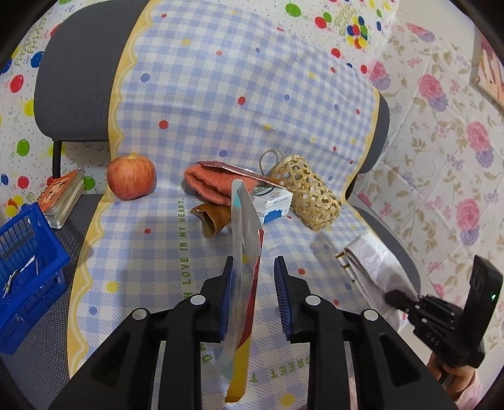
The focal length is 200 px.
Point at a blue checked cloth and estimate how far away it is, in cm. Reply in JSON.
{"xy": [203, 56], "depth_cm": 21.0}
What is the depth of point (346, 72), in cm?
32.6
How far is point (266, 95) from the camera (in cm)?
28.4
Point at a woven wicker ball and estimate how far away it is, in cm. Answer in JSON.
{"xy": [315, 204], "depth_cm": 31.2}
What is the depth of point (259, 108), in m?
0.294
